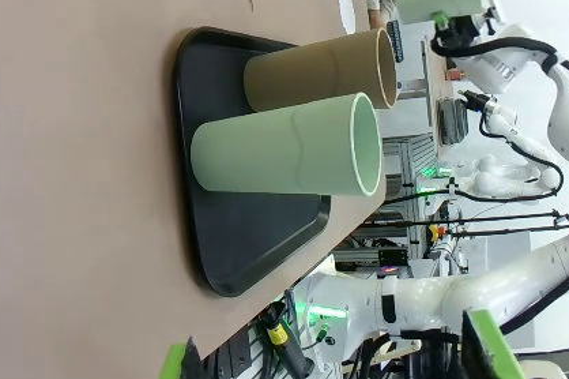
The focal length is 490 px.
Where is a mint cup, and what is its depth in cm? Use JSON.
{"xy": [317, 147], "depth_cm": 38.5}
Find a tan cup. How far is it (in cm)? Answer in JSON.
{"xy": [354, 63], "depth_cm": 48.4}
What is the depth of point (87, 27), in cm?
32.2
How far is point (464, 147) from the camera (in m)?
2.910
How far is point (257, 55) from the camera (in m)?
0.574
